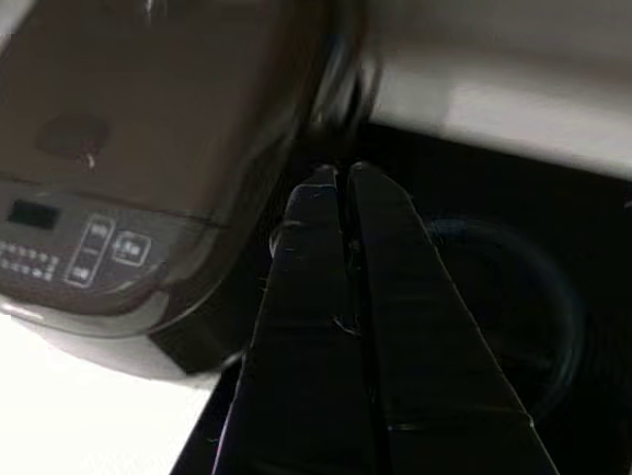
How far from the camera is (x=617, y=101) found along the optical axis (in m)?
0.573

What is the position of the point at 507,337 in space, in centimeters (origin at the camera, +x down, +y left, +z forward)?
(7.4, -14.3, 52.9)

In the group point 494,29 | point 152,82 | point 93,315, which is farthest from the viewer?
point 494,29

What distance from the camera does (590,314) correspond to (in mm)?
523

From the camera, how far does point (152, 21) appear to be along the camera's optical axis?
1.724 ft

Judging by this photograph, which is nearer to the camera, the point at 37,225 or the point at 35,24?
the point at 37,225

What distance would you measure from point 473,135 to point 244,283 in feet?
0.856

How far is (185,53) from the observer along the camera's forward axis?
0.503m

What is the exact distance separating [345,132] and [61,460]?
1.172 feet

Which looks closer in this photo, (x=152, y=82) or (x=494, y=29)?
(x=152, y=82)

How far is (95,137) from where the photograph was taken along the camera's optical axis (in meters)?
0.492

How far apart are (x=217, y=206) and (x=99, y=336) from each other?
0.119m

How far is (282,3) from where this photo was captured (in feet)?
1.675

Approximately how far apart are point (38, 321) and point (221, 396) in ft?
0.500

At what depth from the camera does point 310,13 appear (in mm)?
520

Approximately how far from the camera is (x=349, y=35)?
0.543m

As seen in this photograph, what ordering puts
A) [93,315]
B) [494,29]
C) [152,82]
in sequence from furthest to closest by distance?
[494,29], [152,82], [93,315]

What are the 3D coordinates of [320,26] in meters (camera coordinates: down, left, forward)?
(-0.156, -0.004, 0.522)

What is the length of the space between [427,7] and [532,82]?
111 millimetres

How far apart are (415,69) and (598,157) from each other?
17.8cm

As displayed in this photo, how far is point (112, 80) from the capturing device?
510 mm

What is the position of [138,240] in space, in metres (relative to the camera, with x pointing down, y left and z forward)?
(0.003, 0.112, 0.446)
